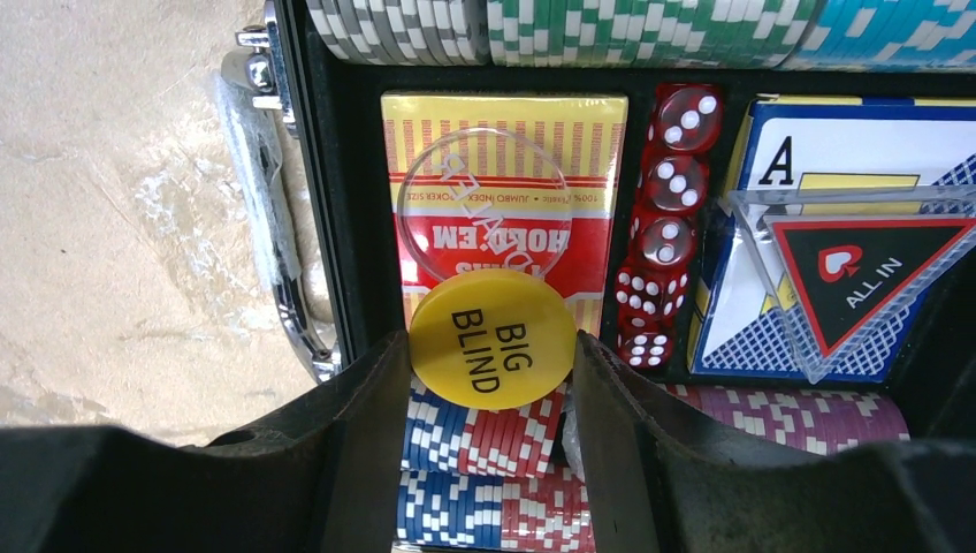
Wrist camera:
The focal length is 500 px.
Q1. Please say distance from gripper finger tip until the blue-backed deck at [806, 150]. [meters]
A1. 0.106 m.

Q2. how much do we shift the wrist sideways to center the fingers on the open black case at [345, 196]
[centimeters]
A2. 3.8 cm left.

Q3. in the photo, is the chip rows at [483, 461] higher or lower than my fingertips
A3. Lower.

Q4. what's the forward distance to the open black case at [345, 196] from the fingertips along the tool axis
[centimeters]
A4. 2.5 cm.

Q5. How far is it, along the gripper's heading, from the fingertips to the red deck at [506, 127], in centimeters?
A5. 4.0 cm.

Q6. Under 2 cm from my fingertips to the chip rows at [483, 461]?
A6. No.

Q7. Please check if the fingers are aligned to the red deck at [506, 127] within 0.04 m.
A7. No.

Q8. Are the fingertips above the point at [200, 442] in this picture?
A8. Yes.

